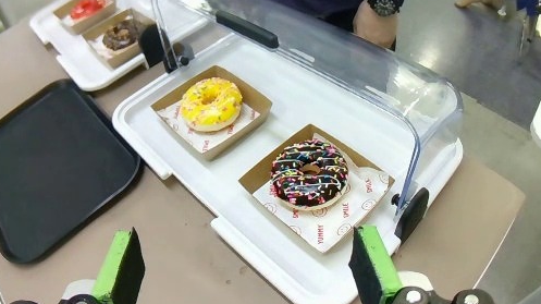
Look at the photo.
the sprinkled chocolate donut at column 310, row 170 grip opening (cm): 9.0
breadth of the yellow donut at column 211, row 105 (cm): 8.9
farther object (the black tray at column 51, row 161 | the sprinkled chocolate donut at column 310, row 170): black tray
Distance (the sprinkled chocolate donut at column 310, row 170, the black tray at column 51, row 161) (cm): 41.6
